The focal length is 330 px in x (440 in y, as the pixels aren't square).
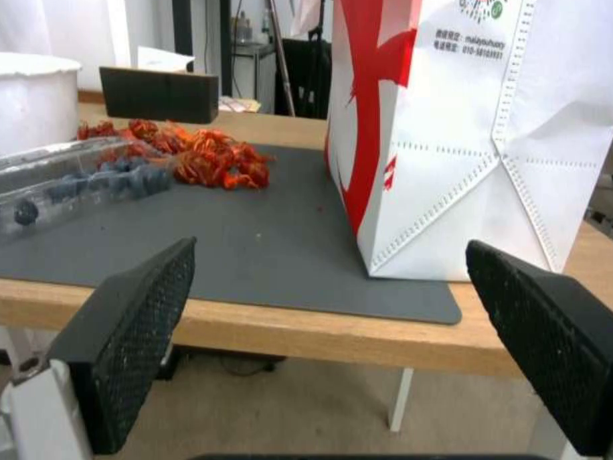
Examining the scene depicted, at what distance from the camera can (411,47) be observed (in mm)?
246

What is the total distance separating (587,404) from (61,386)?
0.364 ft

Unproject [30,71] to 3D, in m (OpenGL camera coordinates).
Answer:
(-0.384, 0.166, -0.444)

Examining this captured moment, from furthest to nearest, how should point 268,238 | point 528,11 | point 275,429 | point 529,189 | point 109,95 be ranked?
point 275,429
point 109,95
point 268,238
point 529,189
point 528,11

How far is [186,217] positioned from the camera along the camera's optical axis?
37.5cm

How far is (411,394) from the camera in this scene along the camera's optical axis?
123.1 cm

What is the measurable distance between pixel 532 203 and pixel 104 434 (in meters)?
0.341

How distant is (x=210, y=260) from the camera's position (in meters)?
0.313

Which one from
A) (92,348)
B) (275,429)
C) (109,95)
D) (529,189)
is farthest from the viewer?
(275,429)

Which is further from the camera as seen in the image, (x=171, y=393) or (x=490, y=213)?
(x=171, y=393)

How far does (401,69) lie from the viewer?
0.251 m

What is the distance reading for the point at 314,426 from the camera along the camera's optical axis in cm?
109.8

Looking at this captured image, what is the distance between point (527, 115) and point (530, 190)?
5.3cm

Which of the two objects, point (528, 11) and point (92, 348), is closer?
point (92, 348)

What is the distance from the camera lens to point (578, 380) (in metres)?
0.075

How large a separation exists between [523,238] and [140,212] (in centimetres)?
40.4

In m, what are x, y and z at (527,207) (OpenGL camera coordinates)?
(0.202, 0.015, -0.297)

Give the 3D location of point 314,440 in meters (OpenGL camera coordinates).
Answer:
(0.027, -0.523, -1.066)

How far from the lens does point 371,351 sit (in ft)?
0.843

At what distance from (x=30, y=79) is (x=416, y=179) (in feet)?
1.730

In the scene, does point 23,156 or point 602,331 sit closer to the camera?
point 602,331

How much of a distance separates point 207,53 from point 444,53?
4.004ft

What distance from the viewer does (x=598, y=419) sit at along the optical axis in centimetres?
7.3
